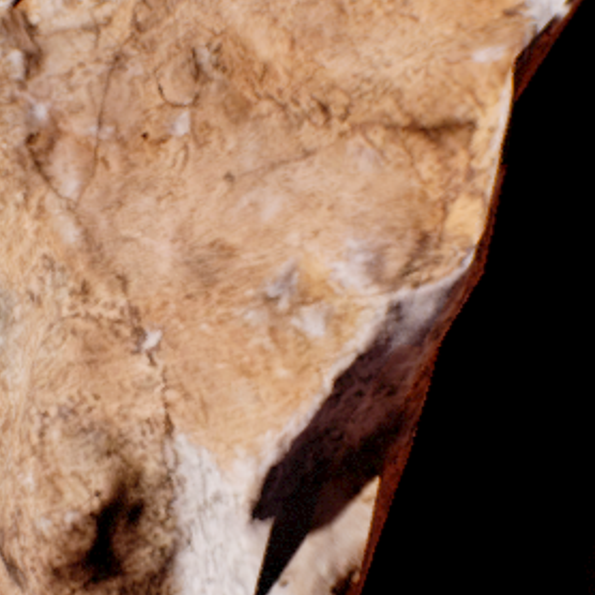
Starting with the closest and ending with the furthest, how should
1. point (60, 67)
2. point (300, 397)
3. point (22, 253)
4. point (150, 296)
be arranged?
point (300, 397) < point (150, 296) < point (22, 253) < point (60, 67)

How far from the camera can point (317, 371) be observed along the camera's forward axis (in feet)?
39.4

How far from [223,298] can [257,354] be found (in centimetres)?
132

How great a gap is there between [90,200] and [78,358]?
4.18 metres

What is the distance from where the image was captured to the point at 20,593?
39.8 ft

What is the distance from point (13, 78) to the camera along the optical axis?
16647 mm

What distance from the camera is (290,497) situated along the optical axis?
37.0 ft

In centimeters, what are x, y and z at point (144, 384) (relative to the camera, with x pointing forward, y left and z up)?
(1217, 283, -161)

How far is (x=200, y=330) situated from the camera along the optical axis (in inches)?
489

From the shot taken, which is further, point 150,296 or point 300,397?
point 150,296

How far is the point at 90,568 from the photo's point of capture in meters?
11.5

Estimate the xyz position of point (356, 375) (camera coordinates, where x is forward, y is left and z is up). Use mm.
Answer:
(12060, -915, -1390)

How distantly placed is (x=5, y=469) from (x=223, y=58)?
420 inches

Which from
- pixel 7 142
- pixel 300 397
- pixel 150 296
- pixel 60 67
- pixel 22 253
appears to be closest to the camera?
pixel 300 397

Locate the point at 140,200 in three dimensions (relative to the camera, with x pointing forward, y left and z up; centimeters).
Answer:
(1498, 352, 210)

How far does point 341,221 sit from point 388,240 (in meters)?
0.99

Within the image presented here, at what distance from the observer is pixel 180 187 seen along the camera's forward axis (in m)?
15.1

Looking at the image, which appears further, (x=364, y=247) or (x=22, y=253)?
(x=22, y=253)

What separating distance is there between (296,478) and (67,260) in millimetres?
6748

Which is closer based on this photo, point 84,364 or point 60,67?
point 84,364

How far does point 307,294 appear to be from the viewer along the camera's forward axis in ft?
41.8

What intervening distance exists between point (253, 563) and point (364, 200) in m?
7.24

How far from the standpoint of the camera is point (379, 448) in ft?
41.0
